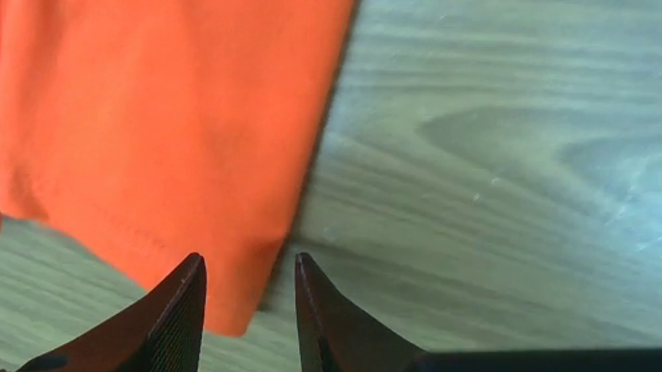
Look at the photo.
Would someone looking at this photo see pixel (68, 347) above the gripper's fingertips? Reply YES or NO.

NO

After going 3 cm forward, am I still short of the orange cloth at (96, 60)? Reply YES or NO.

YES

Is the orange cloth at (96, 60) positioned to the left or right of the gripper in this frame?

left

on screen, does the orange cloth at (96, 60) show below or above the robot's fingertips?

above

